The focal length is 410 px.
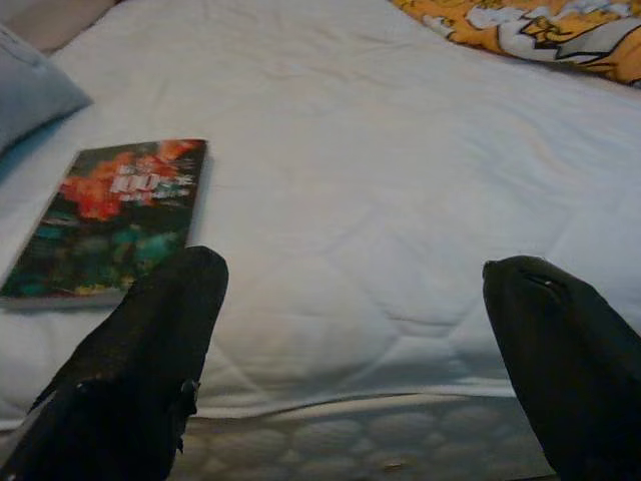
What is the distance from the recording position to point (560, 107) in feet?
1.828

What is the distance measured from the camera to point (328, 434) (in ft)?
1.202

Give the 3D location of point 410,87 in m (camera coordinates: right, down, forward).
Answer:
(0.128, -0.231, 0.613)

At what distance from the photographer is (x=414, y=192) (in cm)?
42.0

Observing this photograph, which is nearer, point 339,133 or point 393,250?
point 393,250

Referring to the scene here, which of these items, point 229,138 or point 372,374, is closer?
point 372,374

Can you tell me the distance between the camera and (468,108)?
1.831 ft

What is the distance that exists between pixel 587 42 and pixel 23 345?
0.787 m

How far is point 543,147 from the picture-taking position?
48.1 centimetres

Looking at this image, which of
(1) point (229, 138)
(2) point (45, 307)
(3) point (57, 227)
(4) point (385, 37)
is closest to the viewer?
(2) point (45, 307)

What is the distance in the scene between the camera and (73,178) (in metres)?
0.408

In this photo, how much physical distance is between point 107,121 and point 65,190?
0.177m

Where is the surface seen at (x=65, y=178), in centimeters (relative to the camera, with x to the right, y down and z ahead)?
(-26.2, -6.3, 40.9)

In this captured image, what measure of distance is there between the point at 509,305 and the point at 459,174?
0.381 m

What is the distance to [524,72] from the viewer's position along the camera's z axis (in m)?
0.649

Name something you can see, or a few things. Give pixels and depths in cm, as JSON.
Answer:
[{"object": "book", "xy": [105, 219], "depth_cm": 36.6}]

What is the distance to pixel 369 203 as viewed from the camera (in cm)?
40.6

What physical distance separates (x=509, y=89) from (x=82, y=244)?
23.14 inches
